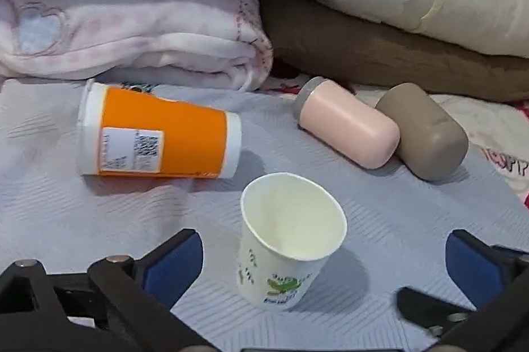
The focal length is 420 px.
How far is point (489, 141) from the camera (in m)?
0.642
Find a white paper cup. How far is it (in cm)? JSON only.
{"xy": [293, 225], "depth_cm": 27.6}
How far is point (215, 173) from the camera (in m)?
0.341
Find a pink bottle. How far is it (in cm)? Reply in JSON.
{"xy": [357, 130], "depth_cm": 43.1}
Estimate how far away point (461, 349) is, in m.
0.061
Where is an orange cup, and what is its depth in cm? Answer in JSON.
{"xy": [130, 133], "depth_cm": 29.4}
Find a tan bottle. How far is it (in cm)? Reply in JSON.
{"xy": [432, 148], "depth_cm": 43.0}
